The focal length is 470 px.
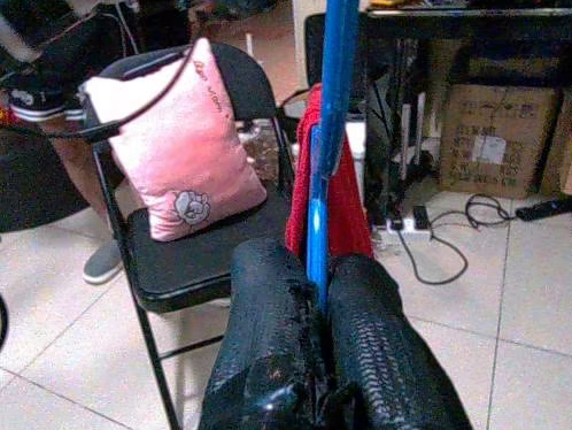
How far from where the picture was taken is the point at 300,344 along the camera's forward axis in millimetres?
63

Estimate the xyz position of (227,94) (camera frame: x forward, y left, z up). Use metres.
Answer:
(0.964, 0.121, 0.250)

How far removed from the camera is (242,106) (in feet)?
3.224

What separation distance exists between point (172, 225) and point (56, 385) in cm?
54.1

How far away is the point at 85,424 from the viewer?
3.299ft

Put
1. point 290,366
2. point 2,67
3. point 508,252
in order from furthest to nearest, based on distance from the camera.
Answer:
point 508,252 > point 2,67 > point 290,366

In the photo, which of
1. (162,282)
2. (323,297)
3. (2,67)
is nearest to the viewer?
(323,297)

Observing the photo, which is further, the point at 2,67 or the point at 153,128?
the point at 153,128

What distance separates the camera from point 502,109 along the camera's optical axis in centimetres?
146.7

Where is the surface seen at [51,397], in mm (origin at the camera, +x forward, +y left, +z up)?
(1080, 564, -438)

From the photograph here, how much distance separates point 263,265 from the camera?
0.084 meters

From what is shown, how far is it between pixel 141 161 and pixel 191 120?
130 millimetres

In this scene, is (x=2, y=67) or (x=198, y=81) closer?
(x=2, y=67)

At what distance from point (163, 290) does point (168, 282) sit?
21 millimetres

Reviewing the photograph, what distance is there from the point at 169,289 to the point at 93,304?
2.139ft

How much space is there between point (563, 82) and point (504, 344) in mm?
826

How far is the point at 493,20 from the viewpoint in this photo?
3.626 feet

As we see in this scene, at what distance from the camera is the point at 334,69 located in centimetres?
7.3

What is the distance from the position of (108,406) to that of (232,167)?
2.042 ft

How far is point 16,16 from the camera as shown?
10.49 inches

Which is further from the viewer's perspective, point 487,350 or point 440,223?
point 440,223

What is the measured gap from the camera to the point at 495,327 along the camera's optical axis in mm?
1119

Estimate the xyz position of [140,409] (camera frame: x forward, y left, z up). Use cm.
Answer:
(102.6, 33.0, -44.3)
